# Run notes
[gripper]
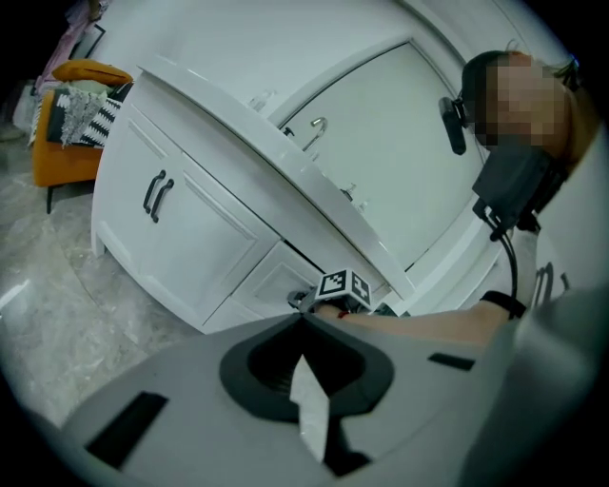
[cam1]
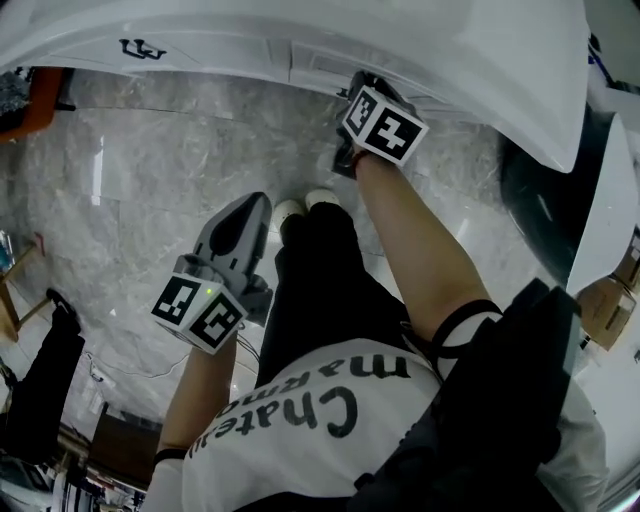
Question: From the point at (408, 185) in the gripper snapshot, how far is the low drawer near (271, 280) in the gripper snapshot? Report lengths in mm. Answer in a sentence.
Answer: From the point at (408, 185) in the gripper snapshot to the low drawer near (271, 280) in the gripper snapshot it is 1168 mm.

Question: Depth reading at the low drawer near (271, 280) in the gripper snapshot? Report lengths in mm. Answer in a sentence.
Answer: Along the camera's viewing axis, the low drawer near (271, 280) in the gripper snapshot is 339 mm out.

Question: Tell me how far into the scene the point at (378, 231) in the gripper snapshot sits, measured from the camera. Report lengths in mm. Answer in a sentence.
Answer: The range from the camera to the point at (378, 231) in the gripper snapshot is 1041 mm.

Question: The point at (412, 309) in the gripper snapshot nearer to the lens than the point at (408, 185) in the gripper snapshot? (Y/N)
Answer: N

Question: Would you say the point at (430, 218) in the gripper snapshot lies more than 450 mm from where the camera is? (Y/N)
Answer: Y

